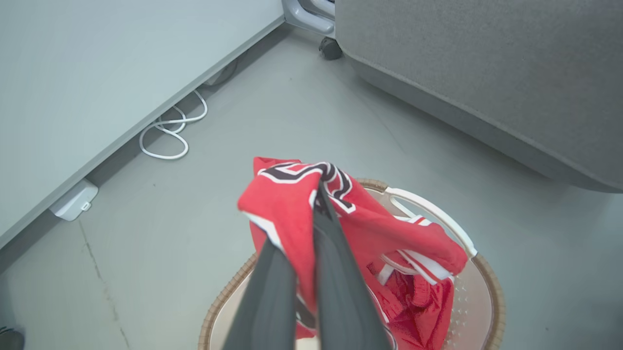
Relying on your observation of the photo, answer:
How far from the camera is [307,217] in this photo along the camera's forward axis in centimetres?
7.3

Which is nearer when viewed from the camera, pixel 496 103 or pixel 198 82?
pixel 496 103

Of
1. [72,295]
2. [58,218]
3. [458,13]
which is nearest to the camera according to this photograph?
[458,13]

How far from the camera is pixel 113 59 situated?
1.405 ft

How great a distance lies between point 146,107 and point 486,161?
726mm

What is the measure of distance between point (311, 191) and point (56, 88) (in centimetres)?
55.7

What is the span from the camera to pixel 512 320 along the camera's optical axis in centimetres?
33.4

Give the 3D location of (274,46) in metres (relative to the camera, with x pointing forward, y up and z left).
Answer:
(0.718, 0.367, 0.114)

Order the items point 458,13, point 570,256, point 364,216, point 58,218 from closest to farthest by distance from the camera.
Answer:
1. point 364,216
2. point 458,13
3. point 570,256
4. point 58,218

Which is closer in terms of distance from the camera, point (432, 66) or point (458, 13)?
point (458, 13)

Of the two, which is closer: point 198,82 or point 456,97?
point 456,97

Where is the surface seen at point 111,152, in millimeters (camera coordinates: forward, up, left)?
(517, 33, 448)

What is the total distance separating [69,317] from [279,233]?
63.3 centimetres

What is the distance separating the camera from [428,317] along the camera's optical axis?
0.267 metres

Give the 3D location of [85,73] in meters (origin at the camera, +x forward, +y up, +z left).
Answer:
(0.407, 0.170, 0.407)

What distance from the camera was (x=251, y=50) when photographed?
0.726m

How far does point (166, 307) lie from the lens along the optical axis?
1.340 ft

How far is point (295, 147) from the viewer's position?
21.06 inches

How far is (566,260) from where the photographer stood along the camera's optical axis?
0.359m

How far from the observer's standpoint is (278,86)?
24.96 inches

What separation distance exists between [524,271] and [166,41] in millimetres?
774

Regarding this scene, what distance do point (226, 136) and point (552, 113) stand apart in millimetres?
586

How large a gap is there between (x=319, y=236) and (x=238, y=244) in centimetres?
42.1
